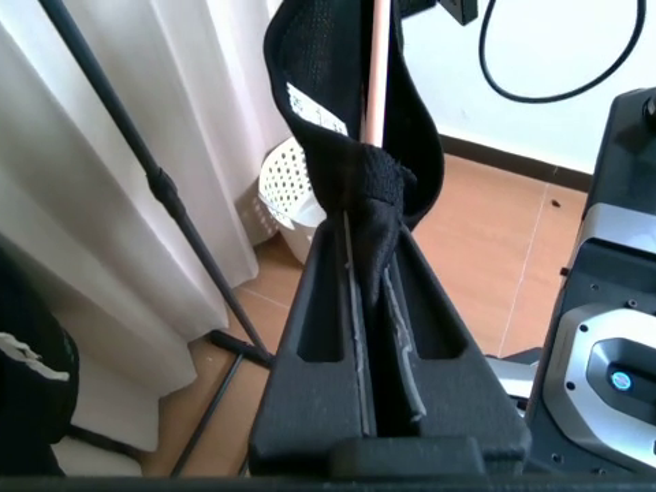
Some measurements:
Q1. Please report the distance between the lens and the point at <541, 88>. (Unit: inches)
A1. 52.8

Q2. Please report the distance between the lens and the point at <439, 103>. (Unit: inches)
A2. 61.6

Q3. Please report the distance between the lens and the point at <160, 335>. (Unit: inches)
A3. 43.5

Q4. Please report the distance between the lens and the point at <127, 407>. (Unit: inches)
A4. 42.0

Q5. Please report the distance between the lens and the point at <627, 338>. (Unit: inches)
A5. 16.3

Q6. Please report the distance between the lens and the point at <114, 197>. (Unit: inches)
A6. 31.7

